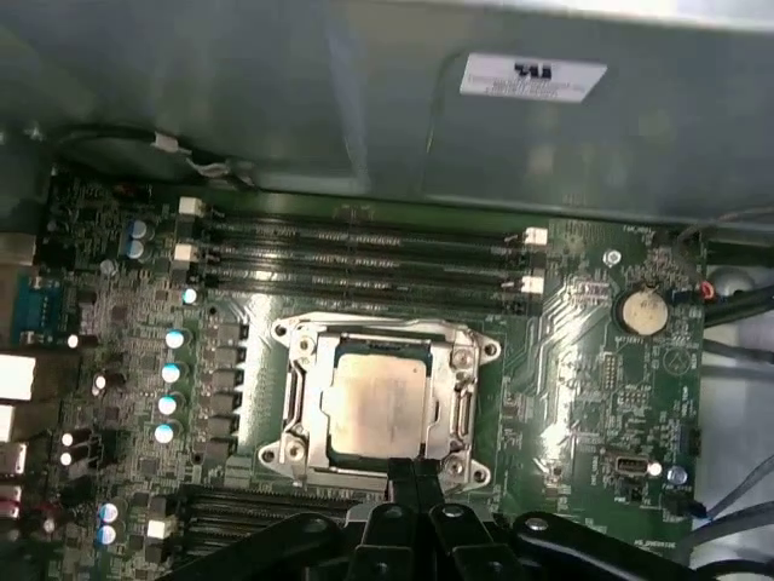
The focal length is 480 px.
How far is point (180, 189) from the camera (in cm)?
22.0
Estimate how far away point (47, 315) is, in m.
0.211
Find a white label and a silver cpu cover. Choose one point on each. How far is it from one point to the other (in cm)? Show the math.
White label: pixel (496, 75), depth ≈ 10.9 cm
Silver cpu cover: pixel (380, 390), depth ≈ 20.6 cm
Offset in the image plane ≈ 9.4 cm
Depth offset = 20.6 - 10.9 = 9.7 cm
Distance = √(offset in the image plane² + depth offset²) = √(9.4² + 9.7²) = 13.5 cm
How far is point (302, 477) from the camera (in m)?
0.210
